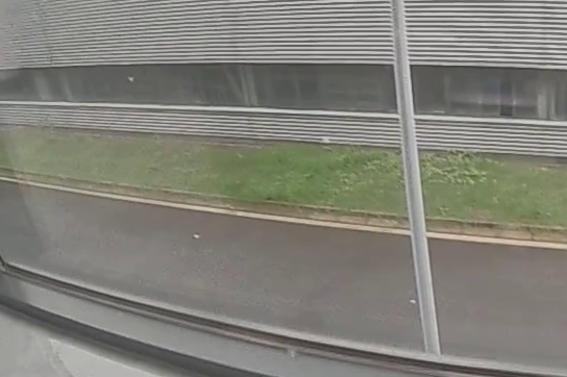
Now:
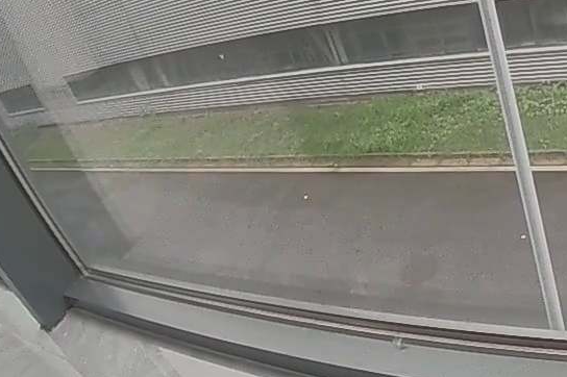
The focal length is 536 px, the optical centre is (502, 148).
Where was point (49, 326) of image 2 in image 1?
out of view
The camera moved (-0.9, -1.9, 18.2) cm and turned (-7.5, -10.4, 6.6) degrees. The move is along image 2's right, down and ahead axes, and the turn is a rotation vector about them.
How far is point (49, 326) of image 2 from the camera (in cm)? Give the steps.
Match in image 1: out of view, so can't triangulate
Estimated depth ≈ 94.2 cm
